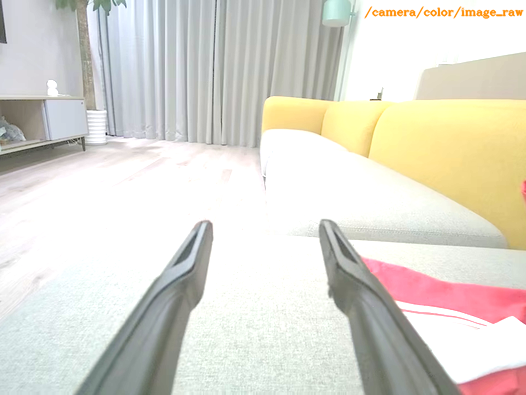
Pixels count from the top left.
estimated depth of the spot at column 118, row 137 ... 3.5 m
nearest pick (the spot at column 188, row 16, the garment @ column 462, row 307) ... The garment @ column 462, row 307
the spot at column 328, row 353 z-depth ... 0.2 m
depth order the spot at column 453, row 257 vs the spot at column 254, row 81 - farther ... The spot at column 254, row 81
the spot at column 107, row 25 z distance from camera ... 3.2 m
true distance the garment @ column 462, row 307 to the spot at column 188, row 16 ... 3.9 m
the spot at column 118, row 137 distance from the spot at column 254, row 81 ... 1.9 m
